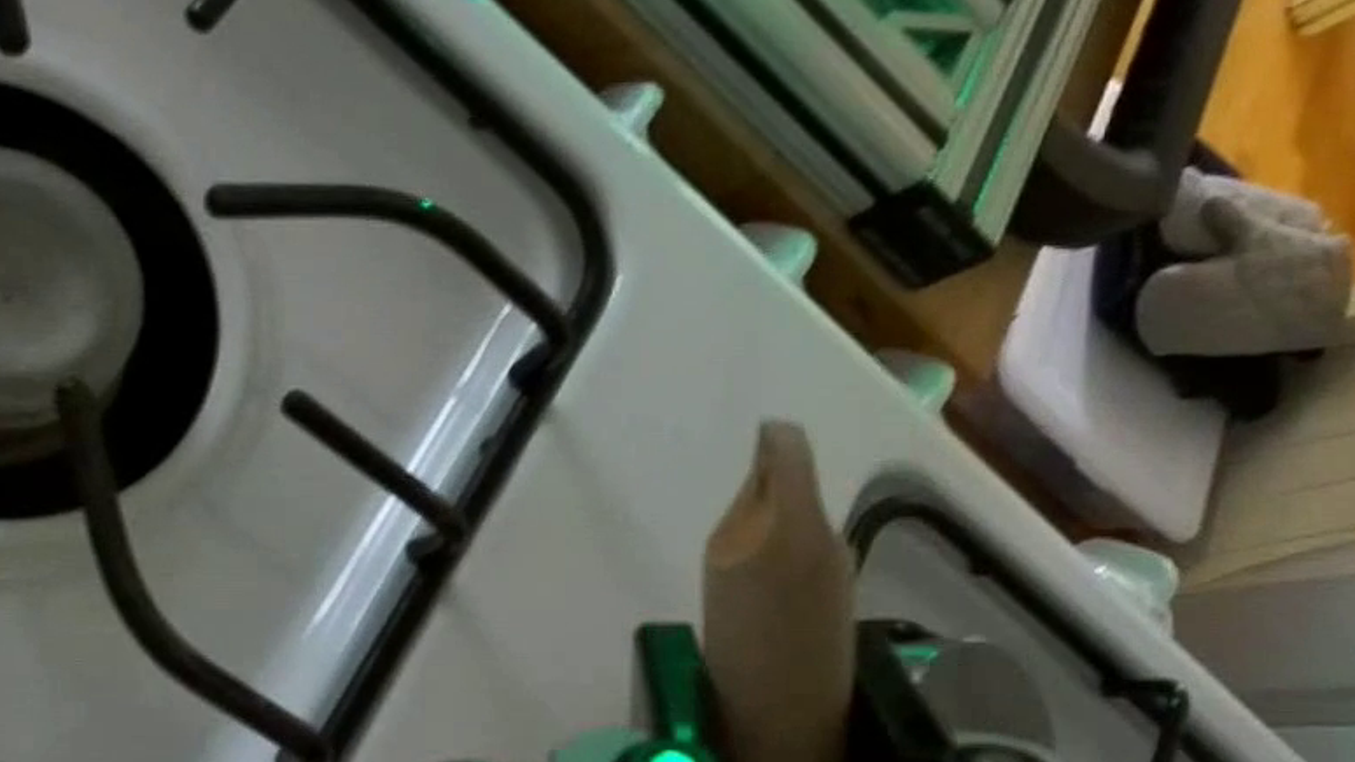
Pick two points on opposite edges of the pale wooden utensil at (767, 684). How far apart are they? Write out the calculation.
True span ≈ 1.6 cm
Endpoints: (715, 684), (849, 684)
Apparent span = 849 - 715 = 134 px
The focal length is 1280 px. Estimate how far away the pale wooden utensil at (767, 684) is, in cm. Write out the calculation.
Distance = focal length * true span / apparent span = 1280 * 1.6 / 134 = 15.3 cm
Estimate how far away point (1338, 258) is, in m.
1.583
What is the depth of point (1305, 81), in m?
2.222
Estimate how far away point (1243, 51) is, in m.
2.146
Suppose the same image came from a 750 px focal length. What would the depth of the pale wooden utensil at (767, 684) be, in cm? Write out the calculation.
Distance = focal length * true span / apparent span = 750 * 1.6 / 134 = 9.0 cm
